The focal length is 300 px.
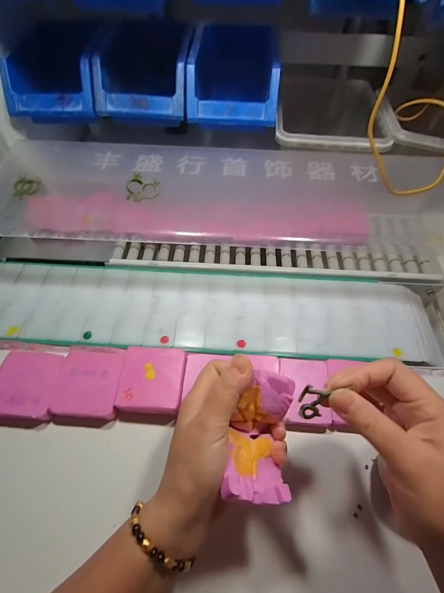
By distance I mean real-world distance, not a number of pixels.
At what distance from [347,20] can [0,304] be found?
2.112 feet

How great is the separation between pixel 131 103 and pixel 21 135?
7.25 inches

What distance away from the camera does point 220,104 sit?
406 mm

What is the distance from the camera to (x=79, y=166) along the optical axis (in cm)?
39.7

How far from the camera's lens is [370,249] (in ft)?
1.53

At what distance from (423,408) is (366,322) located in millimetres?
195

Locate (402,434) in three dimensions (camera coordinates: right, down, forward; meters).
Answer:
(0.111, 0.085, 0.184)

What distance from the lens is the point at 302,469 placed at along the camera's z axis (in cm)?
30.0

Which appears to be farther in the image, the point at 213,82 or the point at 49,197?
the point at 213,82

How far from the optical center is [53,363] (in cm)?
33.9

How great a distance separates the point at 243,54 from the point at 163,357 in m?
0.48

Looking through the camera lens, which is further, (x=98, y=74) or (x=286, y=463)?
(x=98, y=74)

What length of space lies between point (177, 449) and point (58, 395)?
0.561 feet

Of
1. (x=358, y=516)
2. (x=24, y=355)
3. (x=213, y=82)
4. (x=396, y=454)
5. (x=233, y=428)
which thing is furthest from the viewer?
(x=213, y=82)

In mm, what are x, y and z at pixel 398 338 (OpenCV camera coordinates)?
(220, 52, 375)

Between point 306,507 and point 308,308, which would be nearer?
point 306,507

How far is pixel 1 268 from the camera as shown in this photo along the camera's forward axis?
0.42m

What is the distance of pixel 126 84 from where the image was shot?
45.9 centimetres

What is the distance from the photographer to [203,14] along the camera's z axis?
50.8 cm

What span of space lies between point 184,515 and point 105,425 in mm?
157

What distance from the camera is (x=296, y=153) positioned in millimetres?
419

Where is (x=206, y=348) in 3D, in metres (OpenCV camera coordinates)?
(-0.018, 0.063, 0.366)

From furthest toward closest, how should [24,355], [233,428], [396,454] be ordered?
[24,355] → [233,428] → [396,454]
